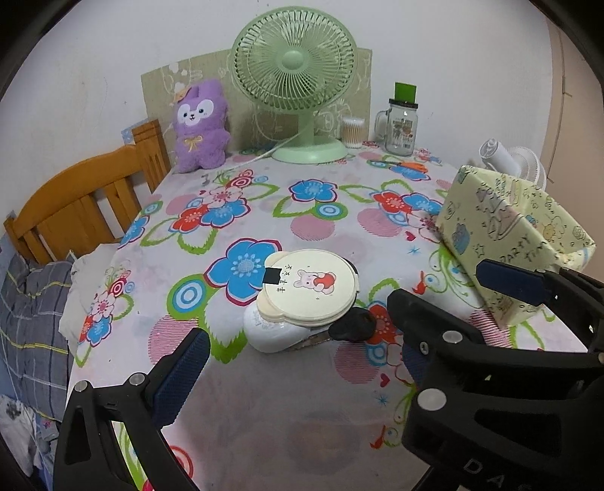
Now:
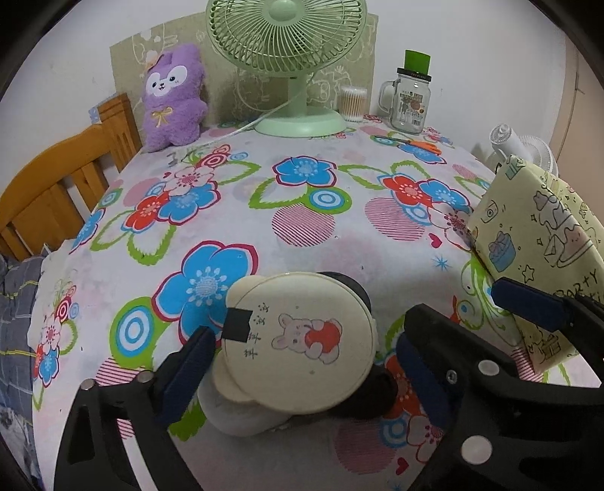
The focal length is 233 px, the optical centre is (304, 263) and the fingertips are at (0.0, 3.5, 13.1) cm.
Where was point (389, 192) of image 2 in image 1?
[377, 204]
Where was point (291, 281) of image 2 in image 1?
[305, 253]
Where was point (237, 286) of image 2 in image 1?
[271, 256]
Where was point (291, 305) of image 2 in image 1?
[305, 265]
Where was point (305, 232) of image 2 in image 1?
[314, 232]
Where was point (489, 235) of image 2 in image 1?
[451, 228]
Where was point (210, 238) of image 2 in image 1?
[246, 236]
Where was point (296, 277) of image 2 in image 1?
[308, 251]
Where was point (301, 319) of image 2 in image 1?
[311, 272]
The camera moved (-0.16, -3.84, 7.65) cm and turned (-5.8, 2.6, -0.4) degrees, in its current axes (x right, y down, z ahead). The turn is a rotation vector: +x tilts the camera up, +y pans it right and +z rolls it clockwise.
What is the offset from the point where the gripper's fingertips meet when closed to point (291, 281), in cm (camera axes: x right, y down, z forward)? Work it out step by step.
Match in image 1: (305, 253)
Lens distortion: small
Without the rotation = (305, 253) rotated by (5.8, -2.6, 0.4) degrees = (295, 229)
Shift in y = 229 - 281 = -52 px
Pixels from centre = 229 - 263 = -34 px
Depth = (focal length · move down - pixels from centre · move ahead) / shift = (233 · (-3.84) - (-34) · 7.65) / (-52) = (-894.72 - (-260.1)) / (-52) = -634.62 / (-52) = 12.2 cm
Right of the camera = (x - centre x) · depth / focal length = (291 - 304) · 12.2 / 233 = -0.7 cm
Down from the camera = (y - centre y) · depth / focal length = (281 - 263) · 12.2 / 233 = 0.9 cm
From the fingertips = (right, down, depth) - fingertips = (-0.7, 0.9, 12.2) - (0.0, 3.5, 13.1) = (-0.7, -2.6, -0.9) cm
Would the fingertips close on that exact spot? no
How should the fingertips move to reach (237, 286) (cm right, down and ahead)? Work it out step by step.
Match in image 1: (271, 256)
Lens distortion: small
Without the rotation = (271, 256) rotated by (5.8, -2.6, 0.4) degrees = (260, 232)
Shift in y = 232 - 286 = -54 px
Pixels from centre = 232 - 263 = -31 px
Depth = (focal length · move down - pixels from centre · move ahead) / shift = (233 · (-3.84) - (-31) · 7.65) / (-54) = (-894.72 - (-237.15)) / (-54) = -657.57 / (-54) = 12.2 cm
Right of the camera = (x - centre x) · depth / focal length = (237 - 304) · 12.2 / 233 = -3.5 cm
Down from the camera = (y - centre y) · depth / focal length = (286 - 263) · 12.2 / 233 = 1.2 cm
From the fingertips = (right, down, depth) - fingertips = (-3.5, 1.2, 12.2) - (0.0, 3.5, 13.1) = (-3.5, -2.3, -0.9) cm
Would the fingertips close on that exact spot? no
